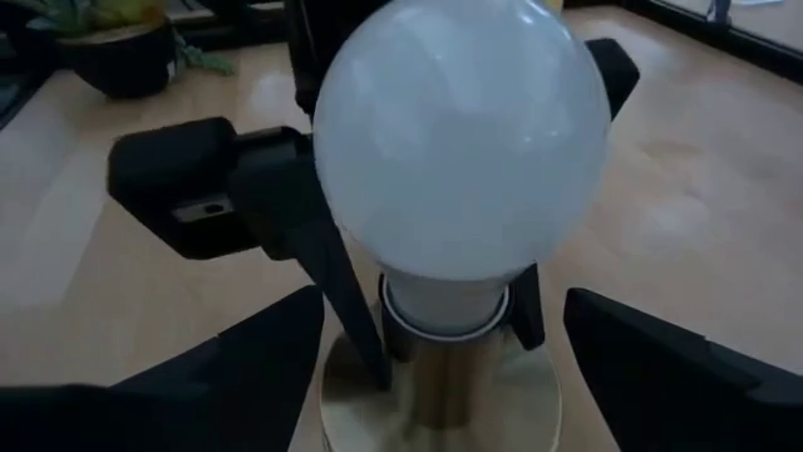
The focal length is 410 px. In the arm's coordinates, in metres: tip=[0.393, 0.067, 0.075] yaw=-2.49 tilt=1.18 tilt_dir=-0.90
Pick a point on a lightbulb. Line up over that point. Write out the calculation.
Lightbulb: at (452, 163)
Spot straight below the gripper: (444, 297)
Error right in the picture ≈ -0.001 m
Error up in the picture ≈ -0.011 m (measured parallel to the ground, though from here the point appears above the landing spot)
Picture right, in the arm's axes = (cos(yaw), sin(yaw)) = (cos(-2.49), sin(-2.49)) = (-0.795, -0.606)
Picture up, in the arm's axes = (-sin(yaw), cos(yaw)) = (0.606, -0.795)
Move = error right × picture right + error up × picture up = -0.001 × (-0.795, -0.606) + (-0.011) × (0.606, -0.795) = (-0.006, 0.009) m
Goal = tip + move = (0.393, 0.067) + (-0.006, 0.009) = (0.387, 0.076) m
Distance to move = √((-0.006)² + 0.009²) = 0.011 m
Already lined up (within 0.02 m)? 0.011 < 0.02, so yes
